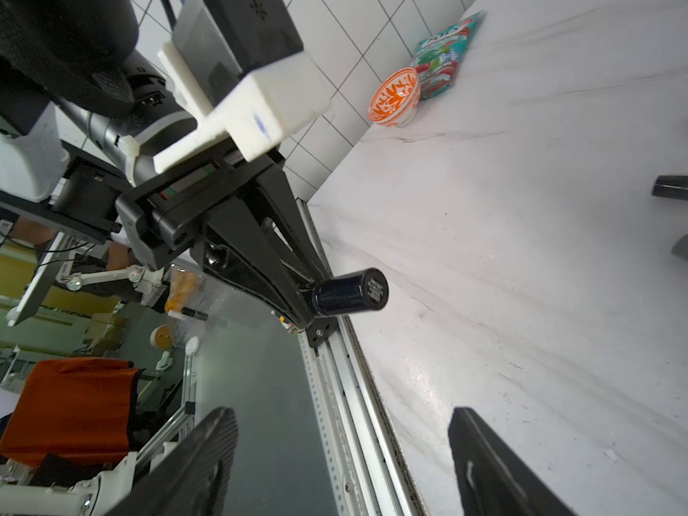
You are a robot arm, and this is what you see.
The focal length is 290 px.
Question: Would you say the spot at (599, 298) or the spot at (121, 206) is farther from the camera?
Answer: spot at (599, 298)

Question: Distance of the spot at (463, 259) from the lens? [m] No need to be exact. Leave out the unit.
Answer: 0.40

Question: Which is closest to the camera between the spot at (409, 476) and the spot at (666, 192)?
Answer: spot at (666, 192)

Question: Guess how far the spot at (229, 403) is from the lens. [m] No need to be exact. Leave out the unit.
Answer: 0.65

Question: Report the depth value at the spot at (175, 437). [m] No need to be exact. Leave out the unit.
Answer: 0.75

